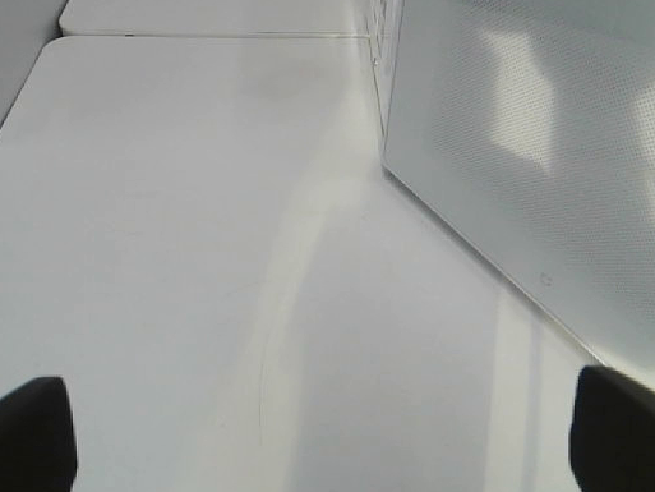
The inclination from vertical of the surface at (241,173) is 90°.
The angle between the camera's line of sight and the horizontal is 47°.
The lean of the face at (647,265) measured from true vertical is 1°.
